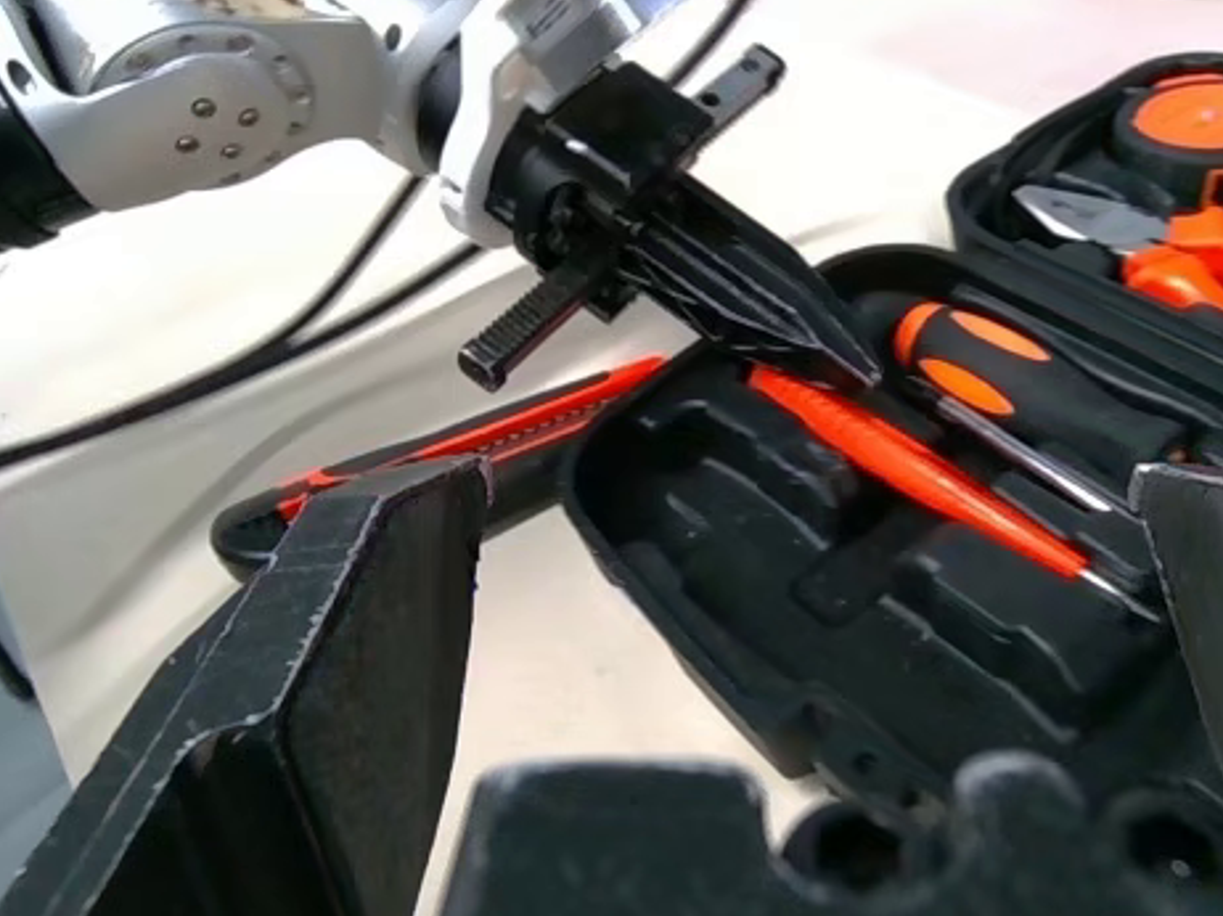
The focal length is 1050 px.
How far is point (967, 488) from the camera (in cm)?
24.4
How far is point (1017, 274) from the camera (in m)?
0.289
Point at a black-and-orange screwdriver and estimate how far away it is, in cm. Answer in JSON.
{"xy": [872, 440], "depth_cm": 25.7}
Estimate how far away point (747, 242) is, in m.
0.261
